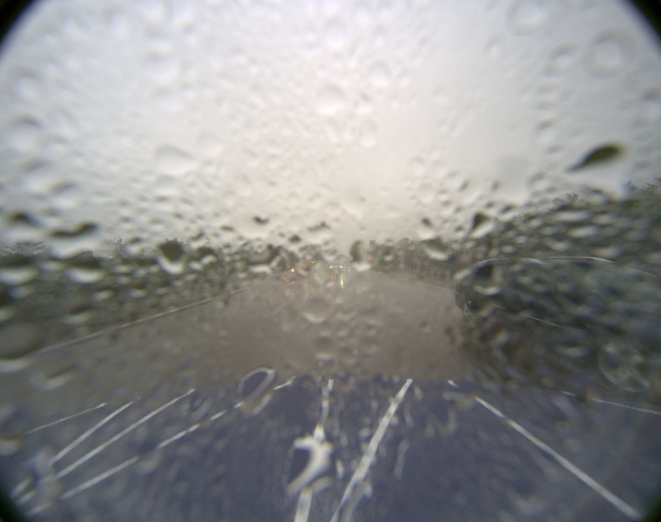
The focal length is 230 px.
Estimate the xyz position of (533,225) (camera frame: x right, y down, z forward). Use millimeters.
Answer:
(28810, -5463, 33091)

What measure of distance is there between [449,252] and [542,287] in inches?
2220

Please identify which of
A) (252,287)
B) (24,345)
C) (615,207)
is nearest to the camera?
(24,345)

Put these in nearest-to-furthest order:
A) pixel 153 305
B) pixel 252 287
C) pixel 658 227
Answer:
1. pixel 153 305
2. pixel 252 287
3. pixel 658 227

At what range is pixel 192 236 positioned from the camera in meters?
40.0

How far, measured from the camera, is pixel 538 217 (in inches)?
1347

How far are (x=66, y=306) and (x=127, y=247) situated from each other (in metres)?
86.0

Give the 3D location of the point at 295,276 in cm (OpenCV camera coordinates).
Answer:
(-398, 138, 2544)

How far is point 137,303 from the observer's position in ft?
36.0

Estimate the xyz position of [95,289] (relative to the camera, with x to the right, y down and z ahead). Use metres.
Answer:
(-9.59, 1.05, 9.41)

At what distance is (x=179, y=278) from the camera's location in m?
14.5

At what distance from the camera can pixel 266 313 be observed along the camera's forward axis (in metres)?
7.73

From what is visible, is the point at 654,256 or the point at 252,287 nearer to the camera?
the point at 252,287

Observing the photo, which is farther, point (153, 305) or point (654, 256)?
point (654, 256)

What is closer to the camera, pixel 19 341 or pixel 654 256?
pixel 19 341

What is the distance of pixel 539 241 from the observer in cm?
3154

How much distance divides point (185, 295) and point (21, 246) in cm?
3507

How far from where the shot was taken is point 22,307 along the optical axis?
283 inches

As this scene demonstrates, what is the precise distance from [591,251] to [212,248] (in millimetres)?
47470

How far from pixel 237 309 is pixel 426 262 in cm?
1993

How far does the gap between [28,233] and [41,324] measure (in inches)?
1509

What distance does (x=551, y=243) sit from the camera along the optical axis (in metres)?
29.8

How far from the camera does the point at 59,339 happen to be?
228 inches
